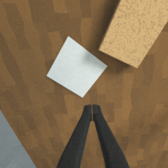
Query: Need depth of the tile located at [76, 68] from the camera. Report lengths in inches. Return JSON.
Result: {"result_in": 8}
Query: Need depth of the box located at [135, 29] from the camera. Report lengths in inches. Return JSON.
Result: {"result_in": 5}
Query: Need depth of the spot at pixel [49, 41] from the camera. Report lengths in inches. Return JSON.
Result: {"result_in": 7}
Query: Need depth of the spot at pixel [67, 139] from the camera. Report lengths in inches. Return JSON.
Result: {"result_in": 12}
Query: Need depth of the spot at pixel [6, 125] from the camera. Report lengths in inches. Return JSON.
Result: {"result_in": 65}
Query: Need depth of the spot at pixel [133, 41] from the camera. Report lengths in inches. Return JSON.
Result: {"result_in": 6}
